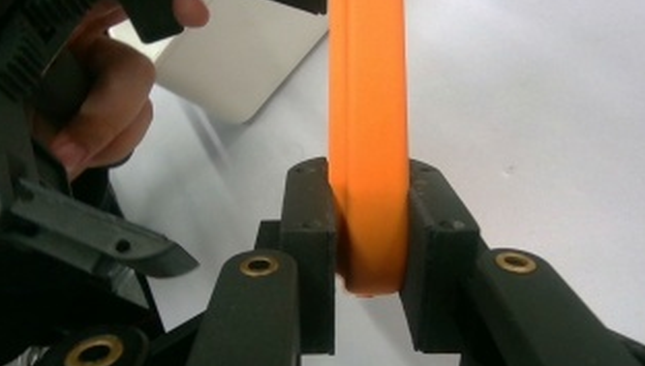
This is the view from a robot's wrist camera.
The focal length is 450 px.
**how far away is pixel <426, 29> from the camera in this shot
[a] 5in
[b] 3in
[c] 12in
[d] 1in**
c

**what depth is pixel <600, 230> at
[a] 8in
[b] 2in
[c] 4in**
a

**Less than 1.8in from the camera: is that where pixel <385, 154> is?
[a] Yes
[b] No**
b

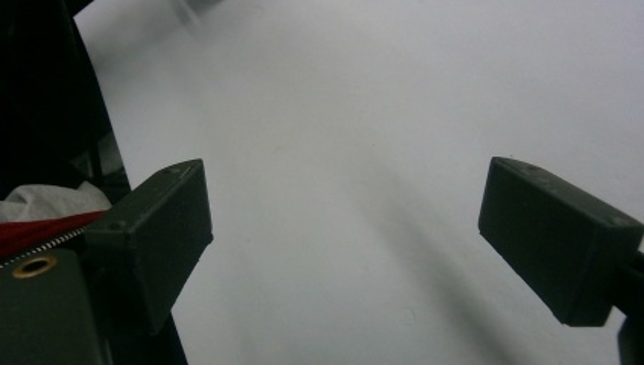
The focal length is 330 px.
**how far away is pixel <547, 161> from the camera in this shot
[a] 1in
[b] 6in
[c] 3in
[d] 13in**
b

**what depth is pixel <257, 276> at
[a] 3in
[b] 7in**
b

**Less than 5in from the camera: is that where pixel <242, 216> is?
[a] No
[b] Yes**
a

